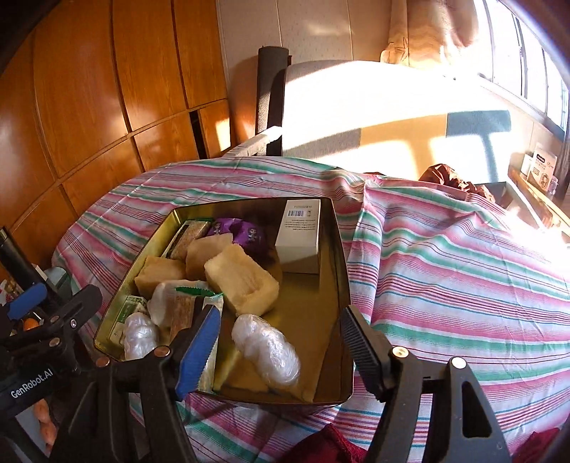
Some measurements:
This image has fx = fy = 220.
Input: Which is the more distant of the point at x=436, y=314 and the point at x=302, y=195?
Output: the point at x=302, y=195
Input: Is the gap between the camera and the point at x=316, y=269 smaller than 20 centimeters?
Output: no
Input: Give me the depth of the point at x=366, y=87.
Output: 69.6 centimeters
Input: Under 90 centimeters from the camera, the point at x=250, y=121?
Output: no
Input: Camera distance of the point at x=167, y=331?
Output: 22.4 centimeters
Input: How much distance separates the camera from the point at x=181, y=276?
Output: 27.5 centimeters
